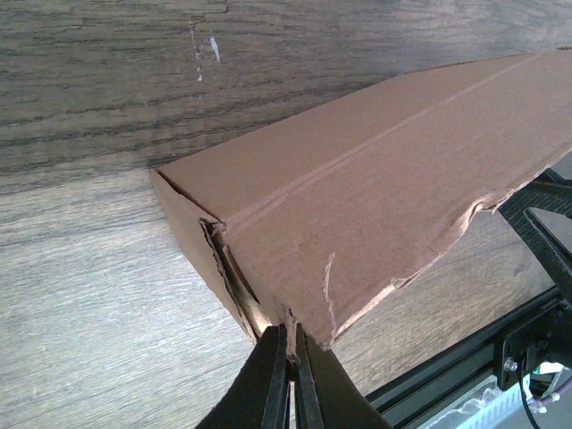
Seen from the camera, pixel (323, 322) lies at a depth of 8.0cm.
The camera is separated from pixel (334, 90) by 21.9cm.
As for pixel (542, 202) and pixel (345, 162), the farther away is pixel (542, 202).
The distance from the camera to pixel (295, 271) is 9.0cm.
